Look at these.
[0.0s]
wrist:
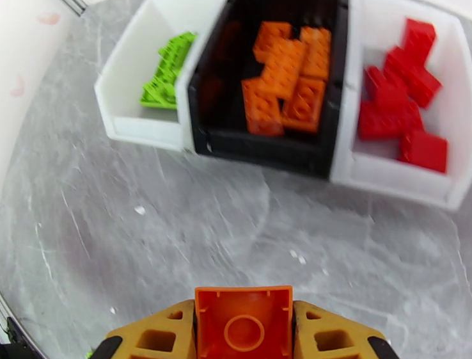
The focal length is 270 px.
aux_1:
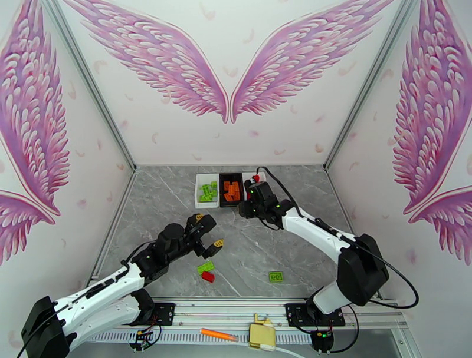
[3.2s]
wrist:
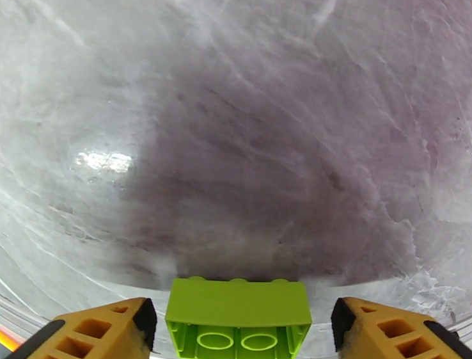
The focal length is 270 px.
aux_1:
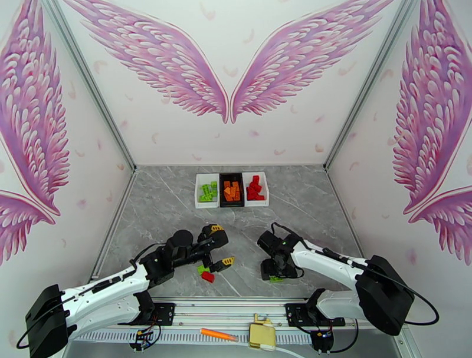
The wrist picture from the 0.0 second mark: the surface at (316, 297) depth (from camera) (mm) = 209
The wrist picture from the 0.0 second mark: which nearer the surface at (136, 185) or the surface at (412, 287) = surface at (412, 287)
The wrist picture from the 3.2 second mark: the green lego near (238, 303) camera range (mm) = 81
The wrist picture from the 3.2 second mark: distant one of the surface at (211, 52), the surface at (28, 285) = surface at (28, 285)
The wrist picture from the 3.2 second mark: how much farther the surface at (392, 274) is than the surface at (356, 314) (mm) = 26
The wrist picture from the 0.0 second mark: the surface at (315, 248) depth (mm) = 220
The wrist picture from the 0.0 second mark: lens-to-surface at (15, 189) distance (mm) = 387
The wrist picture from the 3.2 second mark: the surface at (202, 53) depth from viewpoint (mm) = 61
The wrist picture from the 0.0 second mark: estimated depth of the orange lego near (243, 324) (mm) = 75
